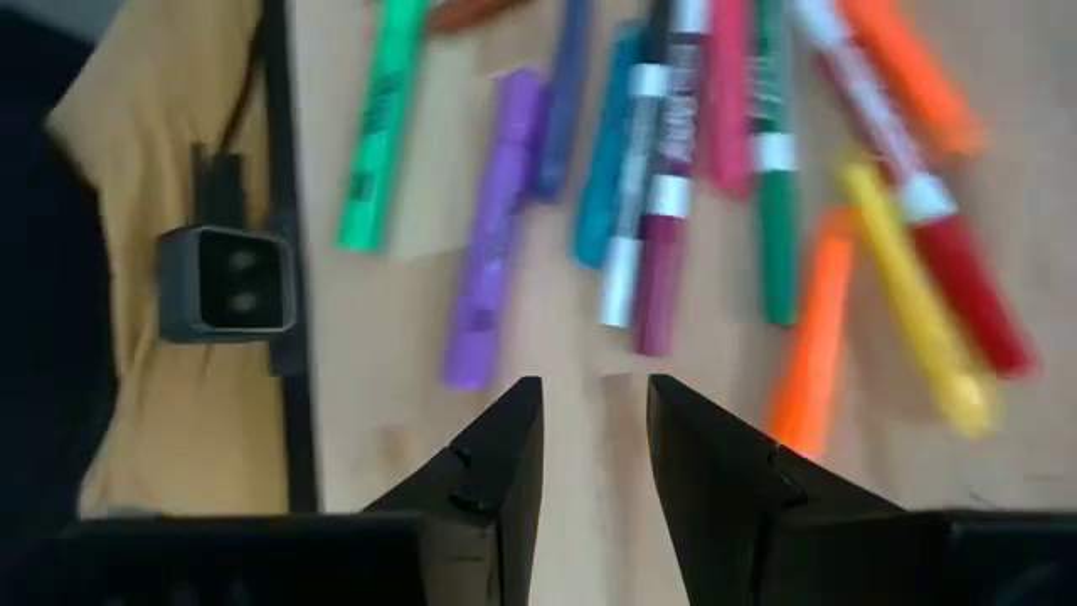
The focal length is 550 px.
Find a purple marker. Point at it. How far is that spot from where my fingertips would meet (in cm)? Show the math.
Where the fingertips would meet: pixel (599, 396), depth ≈ 10.9 cm
Purple marker: pixel (483, 276), depth ≈ 20.6 cm
Ahead = object depth - fingertip depth = 20.6 - 10.9 = 9.7 cm
Right of the fingertips ≈ -3.4 cm
Down from the fingertips ≈ -2.9 cm
Total distance = √(ahead² + right² + down²) = √(9.7² + (-3.4)² + (-2.9)²) = 10.7 cm
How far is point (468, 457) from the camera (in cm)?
7.2
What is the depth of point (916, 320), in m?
0.151
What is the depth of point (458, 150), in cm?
22.8
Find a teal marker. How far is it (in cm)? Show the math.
Pixel: (394, 66)
Edge pixels: (361, 119), (402, 127)
Span in the image = √((402 - 361)² + (127 - 119)²) = 42 px
Physical span ≈ 1.8 cm
Distance = focal length × physical span / span in the image = 550 × 1.8 / 42 = 23.6 cm
